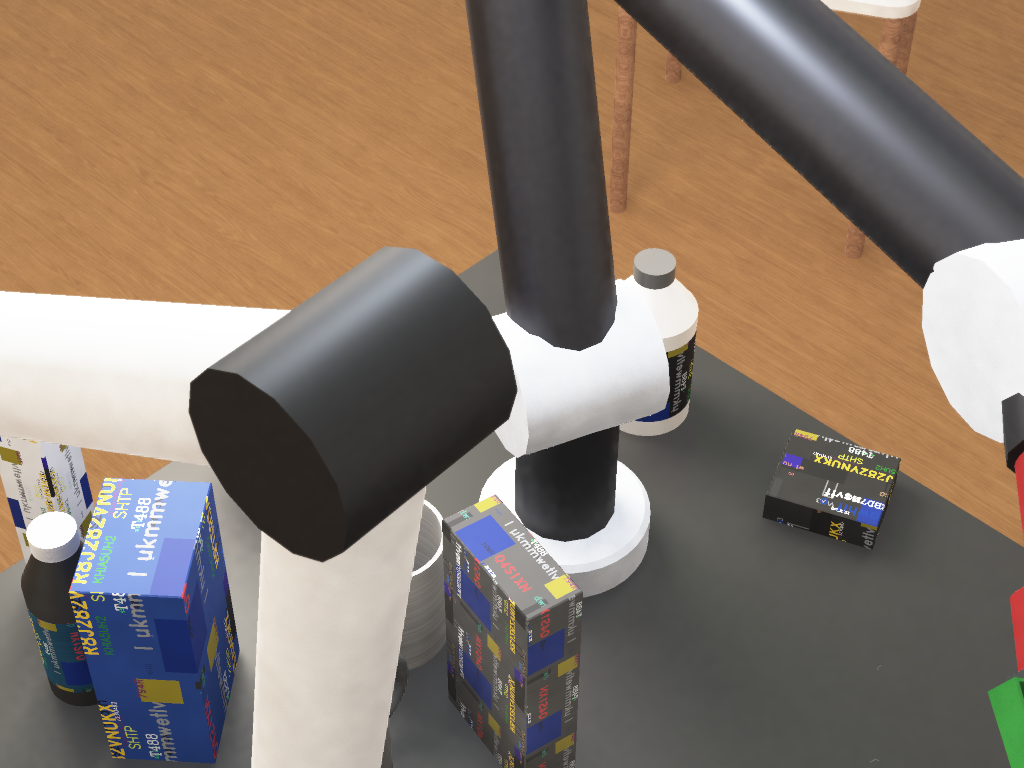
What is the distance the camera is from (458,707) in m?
1.16

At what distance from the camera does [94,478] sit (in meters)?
2.44

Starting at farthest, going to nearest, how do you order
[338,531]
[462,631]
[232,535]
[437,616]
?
[232,535] > [437,616] > [462,631] > [338,531]

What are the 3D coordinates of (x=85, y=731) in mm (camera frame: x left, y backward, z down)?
(275, -1154, 224)

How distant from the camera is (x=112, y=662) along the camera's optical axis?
3.504 ft

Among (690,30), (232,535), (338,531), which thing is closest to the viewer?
(338,531)

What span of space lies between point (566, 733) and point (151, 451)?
20.53 inches

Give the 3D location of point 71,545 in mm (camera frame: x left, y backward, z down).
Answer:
(267, -1085, 98)

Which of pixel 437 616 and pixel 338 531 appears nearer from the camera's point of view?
pixel 338 531

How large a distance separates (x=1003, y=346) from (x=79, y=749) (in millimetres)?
650

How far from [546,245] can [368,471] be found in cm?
53.6

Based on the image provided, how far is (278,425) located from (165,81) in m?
2.68

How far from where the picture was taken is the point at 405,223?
284.4cm

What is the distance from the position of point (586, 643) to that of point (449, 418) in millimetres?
648

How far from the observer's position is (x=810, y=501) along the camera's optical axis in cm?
126.4

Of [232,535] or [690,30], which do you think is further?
[232,535]

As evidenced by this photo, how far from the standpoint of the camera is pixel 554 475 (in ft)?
3.88

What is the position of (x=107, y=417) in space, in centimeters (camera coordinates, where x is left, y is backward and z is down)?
(14.5, -64.1, 1.2)

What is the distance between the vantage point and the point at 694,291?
2.73 meters

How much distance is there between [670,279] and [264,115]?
190.2 centimetres

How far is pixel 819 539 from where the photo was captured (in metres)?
1.27

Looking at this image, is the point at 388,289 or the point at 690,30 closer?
the point at 388,289

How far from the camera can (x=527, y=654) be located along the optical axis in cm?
101.8
